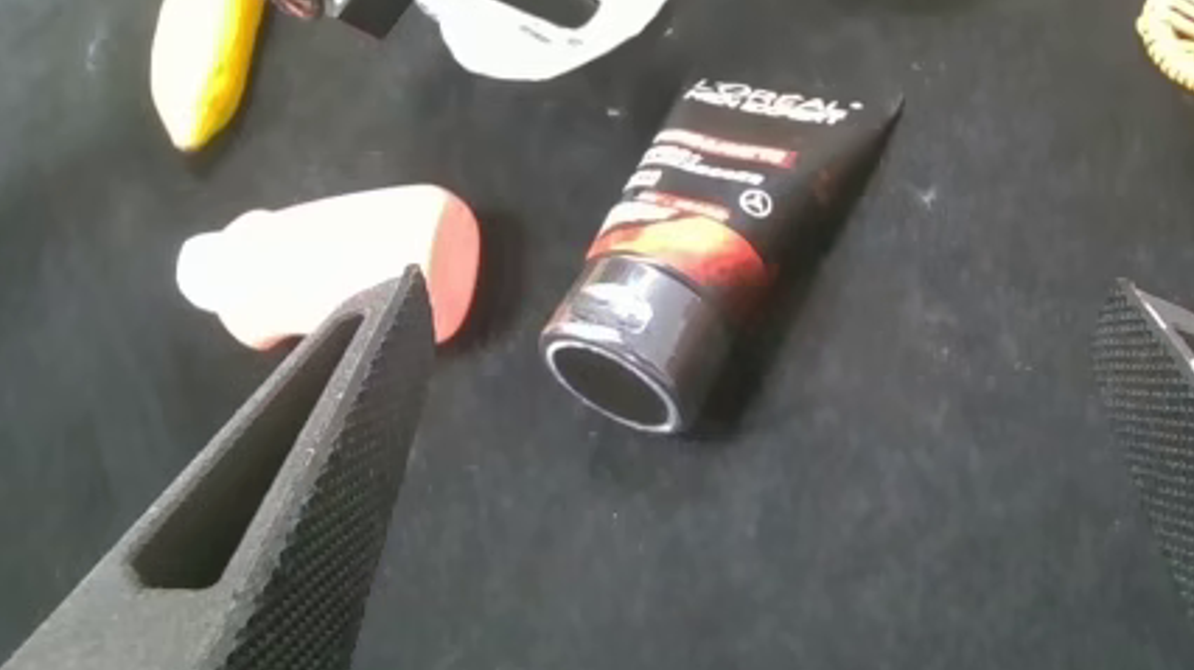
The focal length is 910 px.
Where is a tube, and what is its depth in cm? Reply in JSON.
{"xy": [741, 186], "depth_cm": 26.1}
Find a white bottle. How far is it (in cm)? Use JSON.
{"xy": [267, 273], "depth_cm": 31.1}
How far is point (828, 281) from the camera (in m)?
0.27
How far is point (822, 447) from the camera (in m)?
0.26
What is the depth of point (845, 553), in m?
0.24
